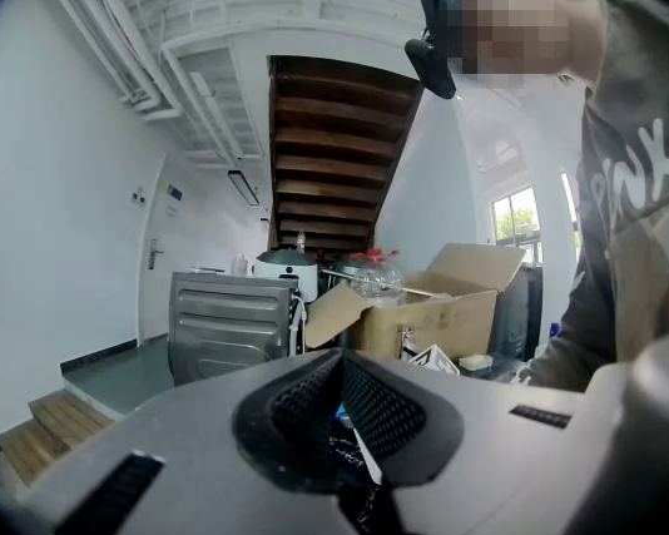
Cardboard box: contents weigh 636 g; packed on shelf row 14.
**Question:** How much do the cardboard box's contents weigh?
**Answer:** 636 g.

**Question:** Work out which of the wooden staircase at (x=340, y=147) and the spot at (x=232, y=328) is closer to the camera.
**Answer:** The spot at (x=232, y=328)

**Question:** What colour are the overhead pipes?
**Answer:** White.

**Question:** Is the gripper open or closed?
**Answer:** Its fingers look closed at the tips.

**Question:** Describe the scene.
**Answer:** A wide-angle view shows a white-walled room with pipes along the ceiling and the underside of a dark wooden staircase. An open cardboard box, clear plastic bottles with red tops and a grey ribbed panel sit beyond the gripper. A person in a dark top with pale lettering stands on the right, with their face blurred out.

